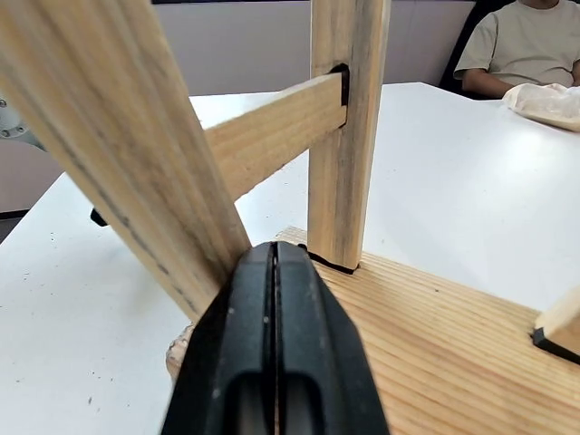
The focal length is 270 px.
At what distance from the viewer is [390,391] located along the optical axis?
0.13 m

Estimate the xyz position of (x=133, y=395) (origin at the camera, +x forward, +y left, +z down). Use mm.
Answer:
(151, 82, 89)

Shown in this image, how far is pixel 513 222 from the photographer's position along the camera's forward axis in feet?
0.84

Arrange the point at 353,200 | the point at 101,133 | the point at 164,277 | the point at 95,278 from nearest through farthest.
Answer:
the point at 101,133
the point at 164,277
the point at 353,200
the point at 95,278

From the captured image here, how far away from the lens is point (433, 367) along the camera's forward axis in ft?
0.45

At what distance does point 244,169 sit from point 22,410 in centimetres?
18.2

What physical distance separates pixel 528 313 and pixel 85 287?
0.30 m

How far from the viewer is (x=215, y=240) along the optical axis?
0.08 m

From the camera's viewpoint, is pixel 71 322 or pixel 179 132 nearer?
pixel 179 132

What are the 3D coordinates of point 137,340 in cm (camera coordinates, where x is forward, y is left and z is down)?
(17.6, 9.3, 6.8)

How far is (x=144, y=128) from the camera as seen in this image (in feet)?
0.22

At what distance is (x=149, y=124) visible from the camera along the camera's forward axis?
6.7cm

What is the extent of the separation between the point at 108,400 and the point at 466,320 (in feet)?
0.67

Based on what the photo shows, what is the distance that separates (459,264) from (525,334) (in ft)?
0.24

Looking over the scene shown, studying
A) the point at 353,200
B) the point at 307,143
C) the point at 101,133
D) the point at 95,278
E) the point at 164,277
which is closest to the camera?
the point at 101,133

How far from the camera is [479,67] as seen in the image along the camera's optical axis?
1.05 metres

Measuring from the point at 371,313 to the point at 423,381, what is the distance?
0.04m

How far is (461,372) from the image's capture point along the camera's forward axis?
5.33 inches

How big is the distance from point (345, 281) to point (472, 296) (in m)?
0.08

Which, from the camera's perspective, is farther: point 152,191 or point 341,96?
point 341,96

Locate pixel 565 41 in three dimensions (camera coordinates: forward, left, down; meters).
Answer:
(0.940, -1.003, -0.682)

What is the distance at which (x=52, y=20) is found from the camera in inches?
1.97
